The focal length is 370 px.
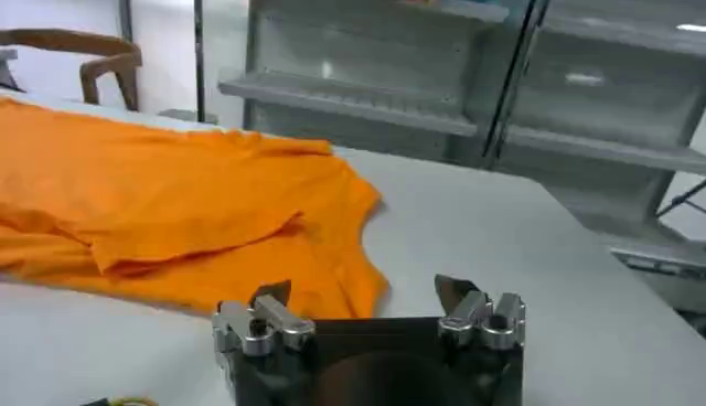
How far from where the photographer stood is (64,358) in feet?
0.63

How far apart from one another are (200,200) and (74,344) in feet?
0.61

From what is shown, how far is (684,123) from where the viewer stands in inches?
54.45

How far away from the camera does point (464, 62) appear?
1.48 metres

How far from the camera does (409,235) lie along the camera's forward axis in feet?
1.22

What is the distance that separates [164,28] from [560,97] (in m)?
1.79

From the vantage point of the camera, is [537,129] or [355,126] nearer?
[537,129]

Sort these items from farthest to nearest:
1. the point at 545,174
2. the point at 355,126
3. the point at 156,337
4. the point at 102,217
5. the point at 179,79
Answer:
the point at 179,79 > the point at 355,126 > the point at 545,174 > the point at 102,217 > the point at 156,337

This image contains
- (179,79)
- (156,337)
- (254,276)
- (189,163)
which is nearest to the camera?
(156,337)

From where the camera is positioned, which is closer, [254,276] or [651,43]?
[254,276]

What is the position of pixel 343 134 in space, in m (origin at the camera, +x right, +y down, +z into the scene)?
(-0.062, -0.336, 1.623)

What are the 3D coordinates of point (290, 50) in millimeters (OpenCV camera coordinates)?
(-280, -667, 1524)

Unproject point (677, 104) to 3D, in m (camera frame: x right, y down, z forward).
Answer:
(1.193, -0.393, 1.347)

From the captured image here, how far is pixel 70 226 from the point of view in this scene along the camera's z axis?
0.28 metres

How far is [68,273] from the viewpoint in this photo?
0.804ft

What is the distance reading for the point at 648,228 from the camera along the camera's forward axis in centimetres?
154.9

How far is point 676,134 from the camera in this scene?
140.0 centimetres

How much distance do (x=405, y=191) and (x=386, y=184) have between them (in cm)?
2.7

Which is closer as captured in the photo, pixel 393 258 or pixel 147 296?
pixel 147 296

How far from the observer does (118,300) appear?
233mm

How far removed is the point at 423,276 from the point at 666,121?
1592 millimetres

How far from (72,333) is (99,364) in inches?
1.25

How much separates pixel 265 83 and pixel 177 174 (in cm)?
102.9
